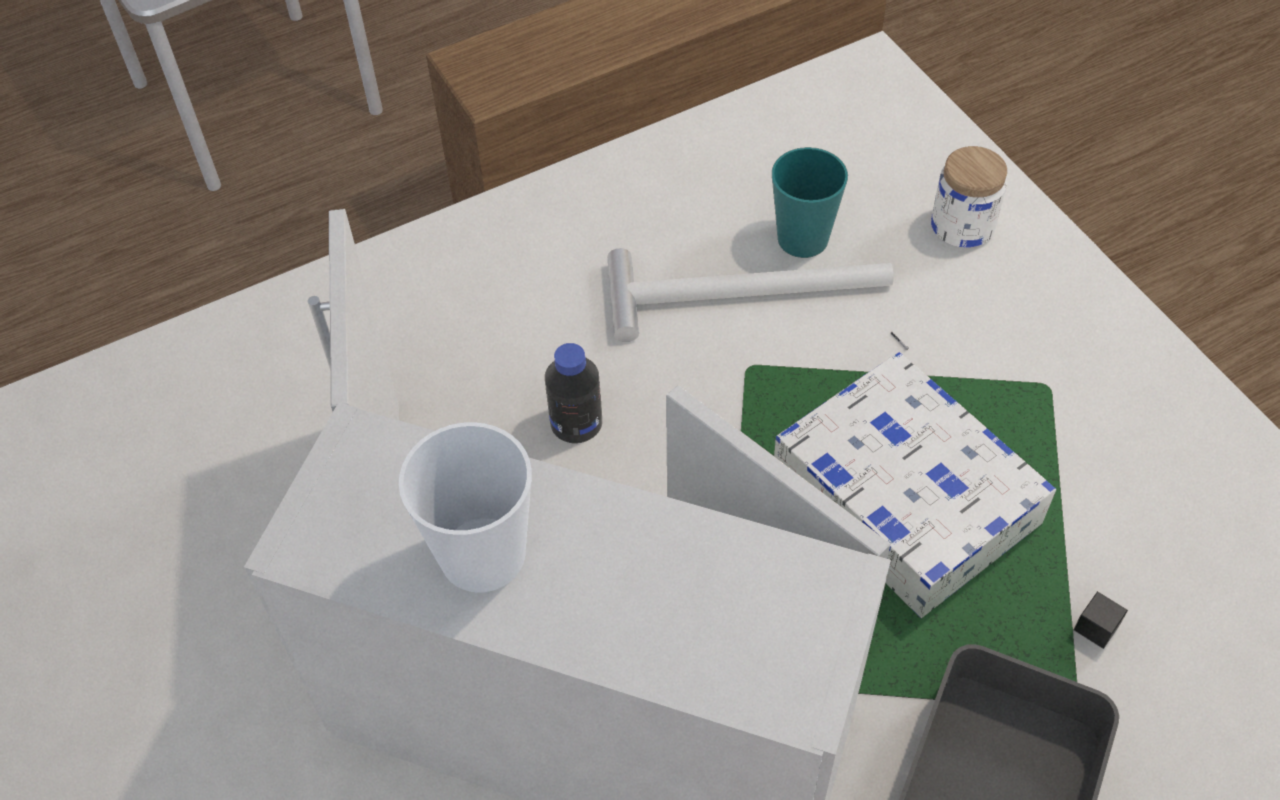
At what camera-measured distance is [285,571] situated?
40.95 inches

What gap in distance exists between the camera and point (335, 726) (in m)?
1.257

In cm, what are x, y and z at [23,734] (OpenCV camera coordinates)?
(-55.3, 30.0, 128.9)

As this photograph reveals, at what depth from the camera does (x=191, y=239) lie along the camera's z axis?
2886mm

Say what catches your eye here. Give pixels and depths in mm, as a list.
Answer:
- block (1100, 619): 1295 mm
- box (918, 478): 1348 mm

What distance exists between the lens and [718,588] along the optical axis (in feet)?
3.360

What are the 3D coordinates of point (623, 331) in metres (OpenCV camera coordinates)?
(-0.017, -0.072, 1.518)

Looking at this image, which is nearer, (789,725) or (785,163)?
(789,725)

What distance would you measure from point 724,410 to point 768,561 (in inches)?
17.89

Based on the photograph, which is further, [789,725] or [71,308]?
[71,308]

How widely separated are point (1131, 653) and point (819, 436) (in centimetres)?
34.5

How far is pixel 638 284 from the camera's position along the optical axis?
1.546m

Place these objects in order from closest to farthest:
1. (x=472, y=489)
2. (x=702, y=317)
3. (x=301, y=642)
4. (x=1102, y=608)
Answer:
(x=472, y=489) → (x=301, y=642) → (x=1102, y=608) → (x=702, y=317)

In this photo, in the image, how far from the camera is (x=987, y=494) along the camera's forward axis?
133.7 centimetres

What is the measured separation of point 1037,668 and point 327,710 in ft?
2.000

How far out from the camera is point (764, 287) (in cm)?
154.7

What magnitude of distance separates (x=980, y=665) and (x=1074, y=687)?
82mm

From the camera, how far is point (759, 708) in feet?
3.185
